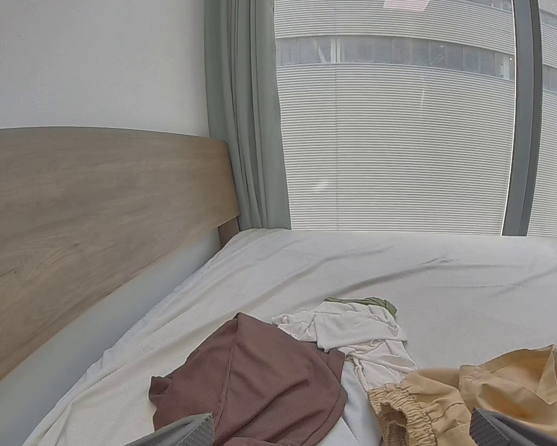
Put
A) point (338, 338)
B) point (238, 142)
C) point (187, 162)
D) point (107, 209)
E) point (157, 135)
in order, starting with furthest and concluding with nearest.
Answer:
point (238, 142) → point (187, 162) → point (157, 135) → point (107, 209) → point (338, 338)

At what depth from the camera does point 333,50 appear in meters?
1.359

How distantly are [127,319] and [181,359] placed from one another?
0.283m

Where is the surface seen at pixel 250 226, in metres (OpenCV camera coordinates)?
(-0.150, 0.019, 1.508)

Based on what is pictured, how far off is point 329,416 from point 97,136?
776mm

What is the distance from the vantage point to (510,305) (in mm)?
541

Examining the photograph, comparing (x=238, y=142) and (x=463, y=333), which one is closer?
(x=463, y=333)

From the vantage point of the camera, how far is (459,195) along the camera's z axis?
1.345 meters

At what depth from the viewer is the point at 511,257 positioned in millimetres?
865

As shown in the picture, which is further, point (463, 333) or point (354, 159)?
point (354, 159)

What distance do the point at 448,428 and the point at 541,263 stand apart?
1057 mm

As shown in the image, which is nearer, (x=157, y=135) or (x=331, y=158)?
(x=157, y=135)

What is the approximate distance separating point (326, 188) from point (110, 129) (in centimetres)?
107.0

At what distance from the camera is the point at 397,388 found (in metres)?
0.276

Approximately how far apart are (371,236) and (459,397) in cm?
105.5

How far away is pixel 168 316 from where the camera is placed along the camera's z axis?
662 mm

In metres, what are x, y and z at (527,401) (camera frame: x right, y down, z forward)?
(0.302, 0.210, 0.200)

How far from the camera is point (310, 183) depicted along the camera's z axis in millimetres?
1506

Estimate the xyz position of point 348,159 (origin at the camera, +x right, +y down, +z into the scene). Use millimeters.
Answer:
(364, -346, 1445)

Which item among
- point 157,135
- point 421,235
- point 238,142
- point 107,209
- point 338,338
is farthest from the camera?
point 238,142

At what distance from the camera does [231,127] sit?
4.565 feet

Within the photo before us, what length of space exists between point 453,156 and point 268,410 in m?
1.530

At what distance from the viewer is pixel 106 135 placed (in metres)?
0.669
